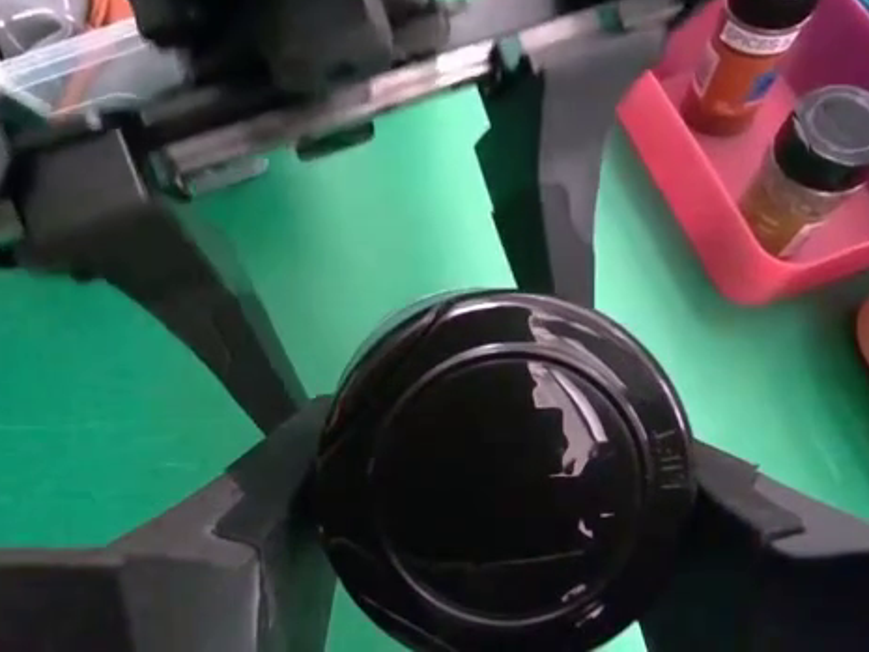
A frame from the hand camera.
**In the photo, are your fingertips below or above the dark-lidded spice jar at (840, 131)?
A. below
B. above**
A.

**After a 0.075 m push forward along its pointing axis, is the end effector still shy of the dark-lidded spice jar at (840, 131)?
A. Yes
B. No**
A.

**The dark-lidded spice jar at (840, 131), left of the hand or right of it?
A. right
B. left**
A.

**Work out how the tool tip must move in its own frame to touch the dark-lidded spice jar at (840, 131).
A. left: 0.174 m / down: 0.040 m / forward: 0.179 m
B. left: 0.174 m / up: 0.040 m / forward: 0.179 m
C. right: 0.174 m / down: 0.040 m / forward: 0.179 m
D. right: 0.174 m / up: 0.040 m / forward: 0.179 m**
D.

